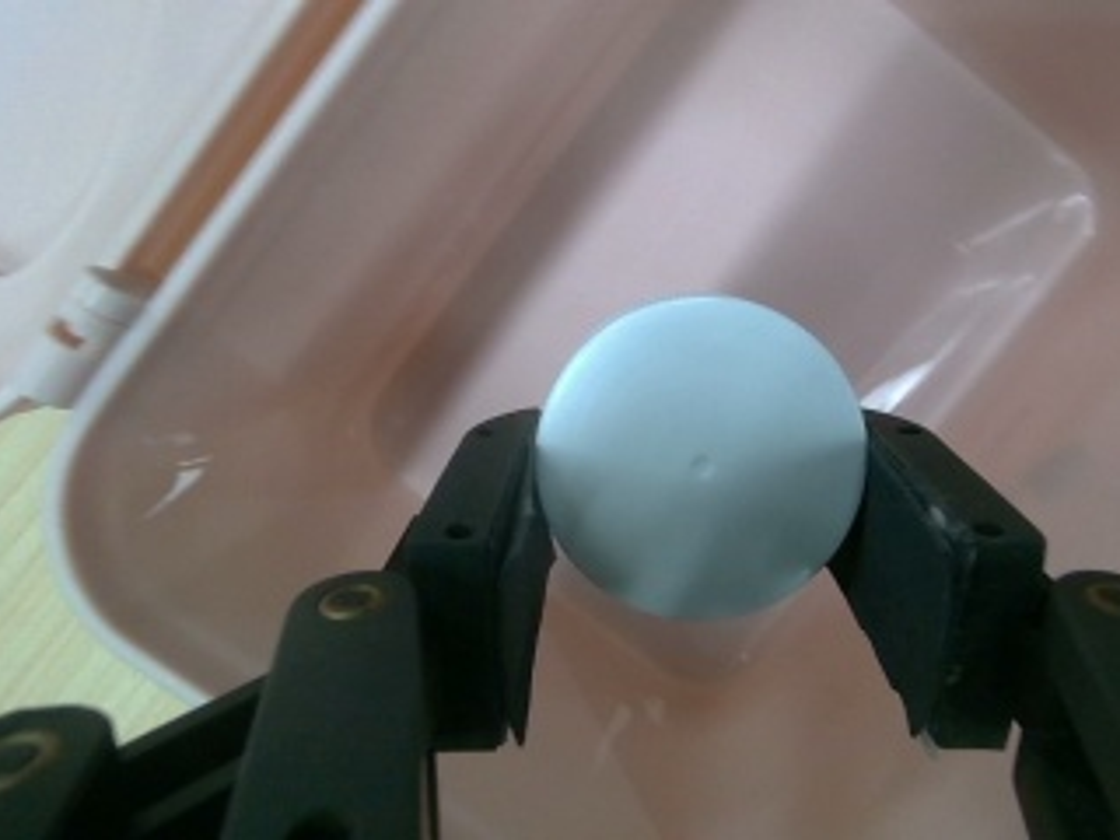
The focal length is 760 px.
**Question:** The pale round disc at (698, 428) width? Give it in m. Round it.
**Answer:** Looks like 0.04 metres.

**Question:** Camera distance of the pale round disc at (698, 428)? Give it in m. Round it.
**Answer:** About 0.09 metres from the camera.

